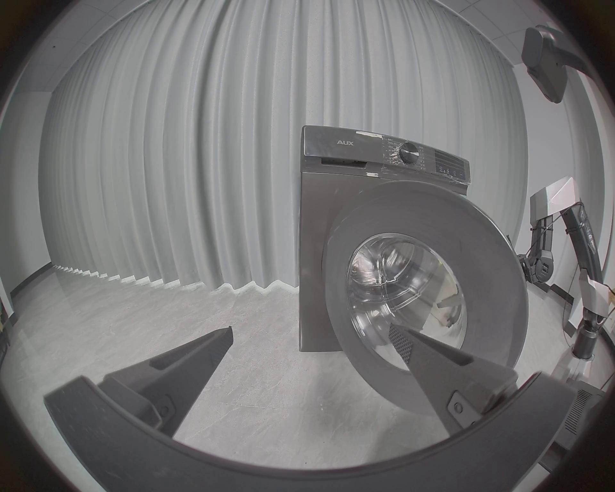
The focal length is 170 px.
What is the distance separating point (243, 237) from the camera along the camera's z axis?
3.404 ft

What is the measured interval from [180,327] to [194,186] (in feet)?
2.610

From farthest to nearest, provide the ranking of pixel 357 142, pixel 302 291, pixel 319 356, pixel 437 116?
pixel 437 116
pixel 319 356
pixel 302 291
pixel 357 142

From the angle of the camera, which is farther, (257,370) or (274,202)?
(274,202)

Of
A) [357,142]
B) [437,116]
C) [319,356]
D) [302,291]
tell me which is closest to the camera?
[357,142]

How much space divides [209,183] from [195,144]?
24.3 centimetres

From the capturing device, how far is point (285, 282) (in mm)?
1147

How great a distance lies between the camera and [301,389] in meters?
0.511

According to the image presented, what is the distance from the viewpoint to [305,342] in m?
0.632

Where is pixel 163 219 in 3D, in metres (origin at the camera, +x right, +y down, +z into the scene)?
(-0.964, -0.176, 0.906)

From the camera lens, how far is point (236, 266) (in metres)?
1.051

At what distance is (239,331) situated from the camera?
2.522 ft

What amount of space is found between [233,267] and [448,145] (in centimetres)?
173.9

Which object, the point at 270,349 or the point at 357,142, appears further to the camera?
the point at 270,349

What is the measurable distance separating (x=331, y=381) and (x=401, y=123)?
58.07 inches

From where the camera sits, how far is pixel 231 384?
50.0 centimetres

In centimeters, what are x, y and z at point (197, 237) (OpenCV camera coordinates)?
(-68.6, -5.5, 93.1)

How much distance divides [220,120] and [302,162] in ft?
2.417

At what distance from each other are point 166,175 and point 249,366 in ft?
3.756

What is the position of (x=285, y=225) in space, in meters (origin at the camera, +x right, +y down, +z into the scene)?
(-0.127, -0.126, 1.002)

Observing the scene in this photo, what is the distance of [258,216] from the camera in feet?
3.156

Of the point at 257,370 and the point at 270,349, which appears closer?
the point at 257,370

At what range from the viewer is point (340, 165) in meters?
0.412
